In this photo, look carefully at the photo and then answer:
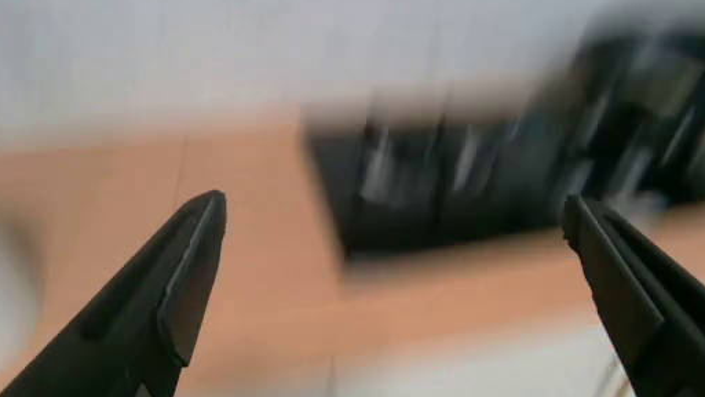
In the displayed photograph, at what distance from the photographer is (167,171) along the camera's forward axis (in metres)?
0.61

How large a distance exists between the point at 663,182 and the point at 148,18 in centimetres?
79.5

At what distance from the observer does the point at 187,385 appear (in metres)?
0.36

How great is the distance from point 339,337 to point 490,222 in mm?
226

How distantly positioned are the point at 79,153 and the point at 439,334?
1.851 feet

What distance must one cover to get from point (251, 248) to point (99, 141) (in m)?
0.36

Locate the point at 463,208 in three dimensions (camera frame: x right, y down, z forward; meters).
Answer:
(0.132, 0.012, 0.531)

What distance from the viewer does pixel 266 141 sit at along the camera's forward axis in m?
0.67

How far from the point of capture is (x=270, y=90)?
32.28 inches

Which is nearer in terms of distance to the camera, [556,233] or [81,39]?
[556,233]

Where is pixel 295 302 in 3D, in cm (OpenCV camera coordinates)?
(-5.4, 9.8, 42.3)

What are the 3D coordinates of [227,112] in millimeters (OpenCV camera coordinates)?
(-204, -141, 750)

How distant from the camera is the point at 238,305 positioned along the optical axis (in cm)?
42.1

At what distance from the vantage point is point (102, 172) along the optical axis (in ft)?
2.01

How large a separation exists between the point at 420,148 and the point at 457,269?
8.81 inches

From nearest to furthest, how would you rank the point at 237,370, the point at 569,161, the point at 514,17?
the point at 237,370 < the point at 569,161 < the point at 514,17

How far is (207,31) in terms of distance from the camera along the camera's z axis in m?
0.76

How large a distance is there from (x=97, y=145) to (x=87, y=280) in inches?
11.43

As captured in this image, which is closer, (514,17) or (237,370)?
(237,370)

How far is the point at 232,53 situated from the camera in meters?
0.79

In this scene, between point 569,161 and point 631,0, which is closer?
point 569,161

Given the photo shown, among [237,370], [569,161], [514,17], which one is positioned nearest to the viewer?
[237,370]

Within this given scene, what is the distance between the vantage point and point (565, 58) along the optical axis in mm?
938
